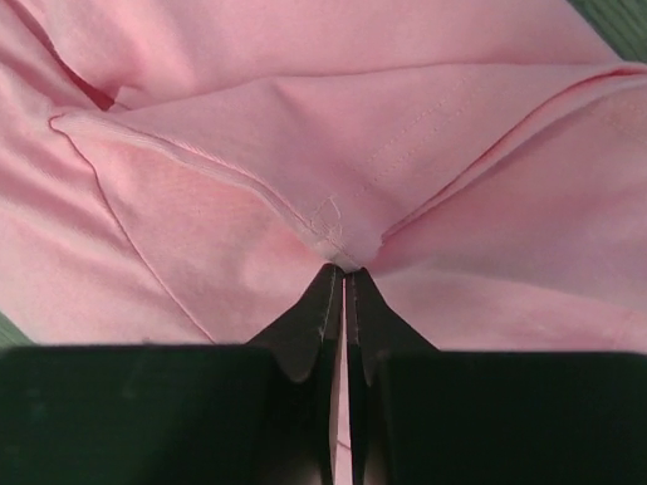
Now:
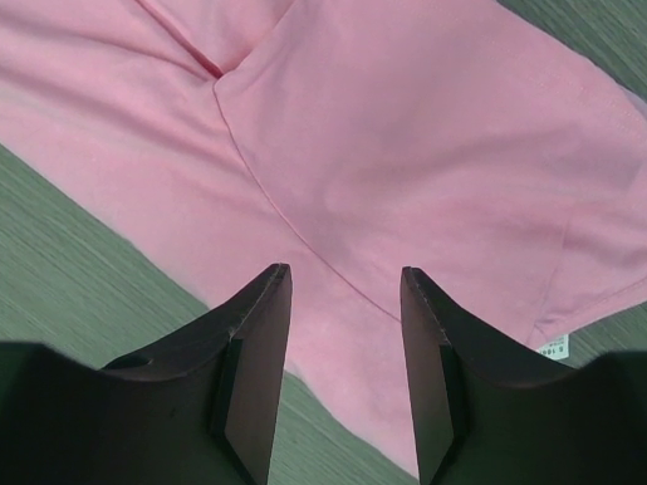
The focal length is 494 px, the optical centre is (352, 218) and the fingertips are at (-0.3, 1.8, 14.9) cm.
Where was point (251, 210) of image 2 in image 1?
[131, 288]
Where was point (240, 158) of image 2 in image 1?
[108, 212]
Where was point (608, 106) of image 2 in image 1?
out of view
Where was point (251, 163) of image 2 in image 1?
[126, 220]
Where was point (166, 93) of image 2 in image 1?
[1, 115]
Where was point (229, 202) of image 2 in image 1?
[96, 274]
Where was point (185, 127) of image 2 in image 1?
[28, 163]
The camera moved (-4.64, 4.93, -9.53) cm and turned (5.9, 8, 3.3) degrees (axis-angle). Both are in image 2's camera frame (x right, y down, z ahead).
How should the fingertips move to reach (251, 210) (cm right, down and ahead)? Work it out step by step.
Same point in image 1: (131, 288)
Lens distortion: small
With the camera's turn undone = (131, 288) rotated by (-5.9, -8, -3.3) degrees = (42, 365)
Shift in x = 42 - 251 = -209 px
Pixels from centre = 42 - 352 = -310 px
Depth = (focal length * move right - pixels from centre * move ahead) / shift = (494 * (-4.64) - (-310) * (-9.53)) / (-209) = (-2292.16 - 2954.3) / (-209) = -5246.46 / (-209) = 25.1 cm
Right of the camera = (x - centre x) * depth / focal length = (251 - 352) * 25.1 / 494 = -5.1 cm
Down from the camera = (y - centre y) * depth / focal length = (210 - 218) * 25.1 / 494 = -0.4 cm
Offset = (right, down, depth) - fingertips = (-5.1, -0.4, 25.1) - (-0.3, 1.8, 14.9) = (-4.8, -2.2, 10.2) cm
Between the fingers? no
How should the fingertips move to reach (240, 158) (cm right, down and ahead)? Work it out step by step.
Same point in image 1: (108, 212)
Lens distortion: small
With the camera's turn undone = (108, 212) rotated by (-5.9, -8, -3.3) degrees = (15, 282)
Shift in x = 15 - 240 = -225 px
Pixels from centre = 15 - 352 = -337 px
Depth = (focal length * move right - pixels from centre * move ahead) / shift = (494 * (-4.64) - (-337) * (-9.53)) / (-225) = (-2292.16 - 3211.61) / (-225) = -5503.77 / (-225) = 24.5 cm
Right of the camera = (x - centre x) * depth / focal length = (240 - 352) * 24.5 / 494 = -5.6 cm
Down from the camera = (y - centre y) * depth / focal length = (158 - 218) * 24.5 / 494 = -3.0 cm
Offset = (right, down, depth) - fingertips = (-5.6, -3.0, 24.5) - (-0.3, 1.8, 14.9) = (-5.3, -4.8, 9.6) cm
Between the fingers? no
